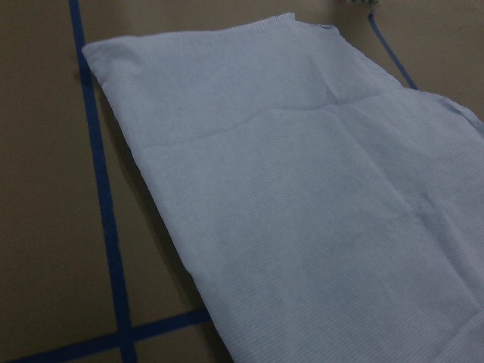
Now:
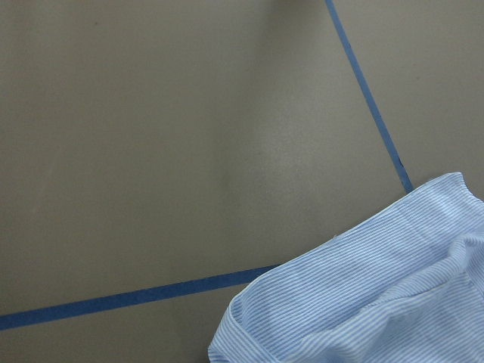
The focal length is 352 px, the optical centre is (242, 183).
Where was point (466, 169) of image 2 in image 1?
out of view
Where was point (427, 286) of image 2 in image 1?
out of view
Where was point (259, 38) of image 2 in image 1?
[331, 61]
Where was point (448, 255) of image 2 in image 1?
out of view
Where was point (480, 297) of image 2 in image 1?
out of view
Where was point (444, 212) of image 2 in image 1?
out of view
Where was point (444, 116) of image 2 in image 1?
out of view
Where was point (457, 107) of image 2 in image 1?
out of view
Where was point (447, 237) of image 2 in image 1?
out of view
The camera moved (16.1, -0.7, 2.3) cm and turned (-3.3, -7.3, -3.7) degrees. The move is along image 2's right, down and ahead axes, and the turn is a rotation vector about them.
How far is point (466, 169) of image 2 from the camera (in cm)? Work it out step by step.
In image 1: out of view, so can't triangulate
Estimated depth ≈ 36.4 cm
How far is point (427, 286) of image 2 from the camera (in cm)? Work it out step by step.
In image 1: out of view, so can't triangulate
Estimated depth ≈ 29.4 cm
